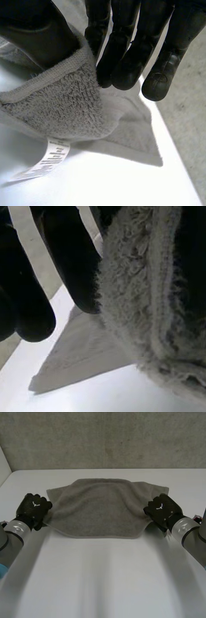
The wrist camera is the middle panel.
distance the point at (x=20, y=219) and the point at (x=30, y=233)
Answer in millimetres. 28 millimeters
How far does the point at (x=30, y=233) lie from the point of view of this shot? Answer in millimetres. 614 millimeters
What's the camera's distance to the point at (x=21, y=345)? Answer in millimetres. 589 millimeters
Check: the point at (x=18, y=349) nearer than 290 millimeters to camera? no
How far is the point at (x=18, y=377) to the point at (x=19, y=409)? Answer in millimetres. 84 millimeters
